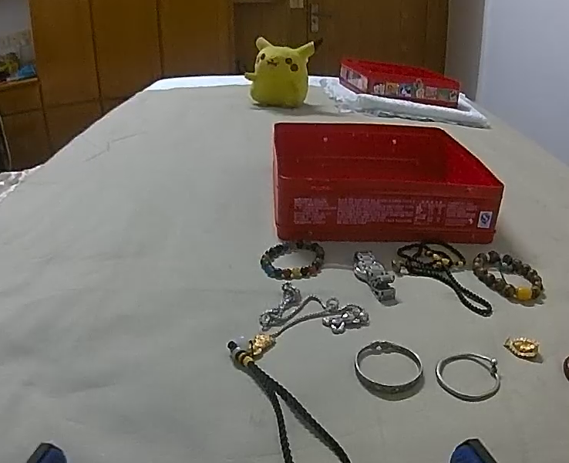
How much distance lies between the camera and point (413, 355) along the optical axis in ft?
1.090

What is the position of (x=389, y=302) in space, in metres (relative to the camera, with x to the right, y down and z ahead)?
(0.091, 0.059, 0.399)

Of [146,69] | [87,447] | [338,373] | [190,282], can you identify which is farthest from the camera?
[146,69]

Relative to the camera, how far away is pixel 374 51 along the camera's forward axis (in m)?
2.947

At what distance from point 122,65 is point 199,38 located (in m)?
0.440

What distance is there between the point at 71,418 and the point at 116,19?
246.5cm

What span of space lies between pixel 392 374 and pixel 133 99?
42.52 inches

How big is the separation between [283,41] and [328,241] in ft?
7.882

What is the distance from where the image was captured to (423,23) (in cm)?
285.4

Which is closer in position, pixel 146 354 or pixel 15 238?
pixel 146 354

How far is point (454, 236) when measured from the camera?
499mm

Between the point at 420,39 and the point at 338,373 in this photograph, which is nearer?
the point at 338,373

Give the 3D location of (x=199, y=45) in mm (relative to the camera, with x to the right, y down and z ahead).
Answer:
(-430, -991, 2341)

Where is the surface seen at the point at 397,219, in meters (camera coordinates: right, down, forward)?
(0.118, -0.014, 0.488)

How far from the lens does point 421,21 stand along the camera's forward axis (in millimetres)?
2845

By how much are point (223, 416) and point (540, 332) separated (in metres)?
0.277

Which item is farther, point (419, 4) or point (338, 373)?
point (419, 4)

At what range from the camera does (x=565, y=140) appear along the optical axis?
5.322 ft

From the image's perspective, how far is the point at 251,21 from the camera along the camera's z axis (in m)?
2.542

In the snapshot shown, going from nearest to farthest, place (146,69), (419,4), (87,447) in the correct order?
1. (87,447)
2. (146,69)
3. (419,4)

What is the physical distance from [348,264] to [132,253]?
0.718 ft

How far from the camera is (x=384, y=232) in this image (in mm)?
494

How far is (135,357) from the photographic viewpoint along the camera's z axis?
0.331 meters
